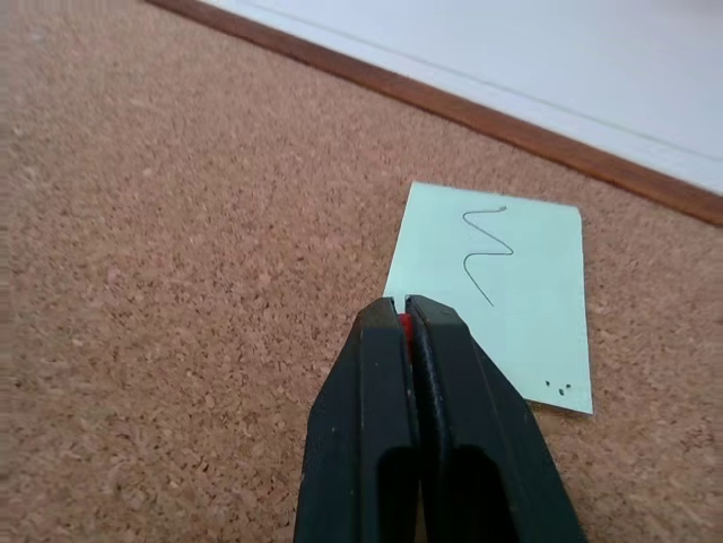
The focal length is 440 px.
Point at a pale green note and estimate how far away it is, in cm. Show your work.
Location: (495, 257)
Edges: (387, 277), (585, 310)
Apparent size = √((585 − 387)² + (310 − 277)²) = 201 px
True size ≈ 5.4 cm
Distance from the camera = focal length × true size / apparent size = 440 × 5.4 / 201 = 11.8 cm
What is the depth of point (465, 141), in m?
0.174
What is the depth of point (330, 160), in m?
0.159
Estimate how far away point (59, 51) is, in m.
0.197
